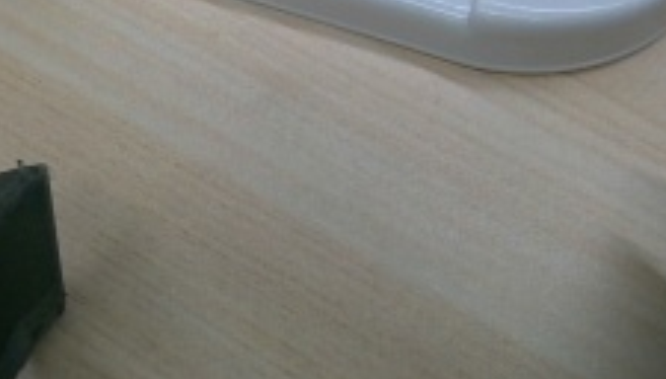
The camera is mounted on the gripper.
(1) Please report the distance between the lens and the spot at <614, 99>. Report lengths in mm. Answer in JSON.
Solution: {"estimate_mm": 113}
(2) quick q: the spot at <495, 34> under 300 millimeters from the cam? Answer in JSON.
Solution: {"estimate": true}
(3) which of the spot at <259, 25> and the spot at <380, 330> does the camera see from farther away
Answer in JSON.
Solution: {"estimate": "spot at <259, 25>"}
